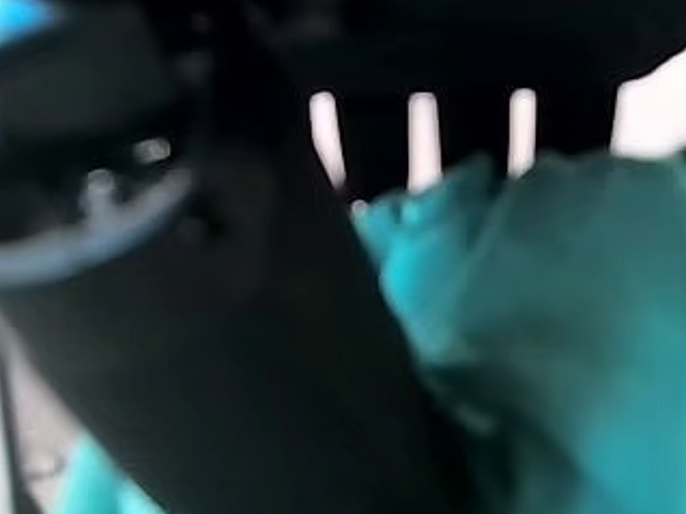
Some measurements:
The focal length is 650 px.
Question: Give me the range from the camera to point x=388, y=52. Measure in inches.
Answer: Point x=388, y=52 sits about 2.9 in away.

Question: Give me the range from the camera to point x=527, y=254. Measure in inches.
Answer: Point x=527, y=254 sits about 3.8 in away.

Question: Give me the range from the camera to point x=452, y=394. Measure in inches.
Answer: Point x=452, y=394 sits about 3.5 in away.

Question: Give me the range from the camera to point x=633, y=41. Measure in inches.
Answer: Point x=633, y=41 sits about 2.8 in away.

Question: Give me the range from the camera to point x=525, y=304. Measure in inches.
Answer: Point x=525, y=304 sits about 3.6 in away.

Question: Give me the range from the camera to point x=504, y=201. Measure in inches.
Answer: Point x=504, y=201 sits about 4.0 in away.

